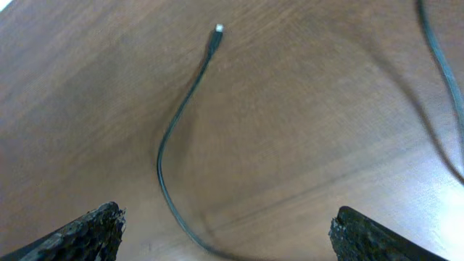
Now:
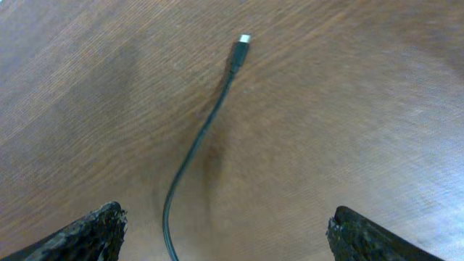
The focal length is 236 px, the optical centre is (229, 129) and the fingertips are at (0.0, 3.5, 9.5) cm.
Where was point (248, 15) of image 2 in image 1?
[221, 9]
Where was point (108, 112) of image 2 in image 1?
[111, 86]
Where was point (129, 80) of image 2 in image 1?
[130, 61]
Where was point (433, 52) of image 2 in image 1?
[352, 39]
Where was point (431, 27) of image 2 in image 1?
[351, 21]
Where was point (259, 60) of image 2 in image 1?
[230, 45]
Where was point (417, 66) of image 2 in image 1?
[342, 48]
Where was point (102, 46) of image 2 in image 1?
[107, 33]
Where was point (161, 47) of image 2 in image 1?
[155, 34]
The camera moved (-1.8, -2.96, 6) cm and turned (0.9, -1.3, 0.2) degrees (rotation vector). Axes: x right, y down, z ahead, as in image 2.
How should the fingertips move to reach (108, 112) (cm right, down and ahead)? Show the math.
Same point in image 1: (111, 86)
Lens distortion: small
Corrected for the turn = (111, 86) rotated by (-0.9, 1.3, -0.2) degrees = (118, 91)
Disparity in y = 91 - 112 = -21 px
Pixels from centre = 91 - 129 = -38 px
Depth = (focal length * move down - pixels from centre * move ahead) / disparity = (236 * (-2.96) - (-38) * 6) / (-21) = (-698.56 - (-228)) / (-21) = -470.56 / (-21) = 22.4 cm
Right of the camera = (x - centre x) * depth / focal length = (108 - 229) * 22.4 / 236 = -11.5 cm
Down from the camera = (y - centre y) * depth / focal length = (112 - 129) * 22.4 / 236 = -1.6 cm
Offset = (right, down, depth) - fingertips = (-11.5, -1.6, 22.4) - (0.0, 3.5, 9.5) = (-11.5, -5.1, 12.9) cm
Between the fingers? no
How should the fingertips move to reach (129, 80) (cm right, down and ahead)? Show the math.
Same point in image 1: (130, 61)
Lens distortion: small
Corrected for the turn = (130, 61) rotated by (-0.9, 1.3, -0.2) degrees = (136, 66)
Disparity in y = 66 - 80 = -14 px
Pixels from centre = 66 - 129 = -63 px
Depth = (focal length * move down - pixels from centre * move ahead) / disparity = (236 * (-2.96) - (-63) * 6) / (-14) = (-698.56 - (-378)) / (-14) = -320.56 / (-14) = 22.9 cm
Right of the camera = (x - centre x) * depth / focal length = (129 - 229) * 22.9 / 236 = -9.7 cm
Down from the camera = (y - centre y) * depth / focal length = (80 - 129) * 22.9 / 236 = -4.8 cm
Offset = (right, down, depth) - fingertips = (-9.7, -4.8, 22.9) - (0.0, 3.5, 9.5) = (-9.7, -8.3, 13.4) cm
Between the fingers? no
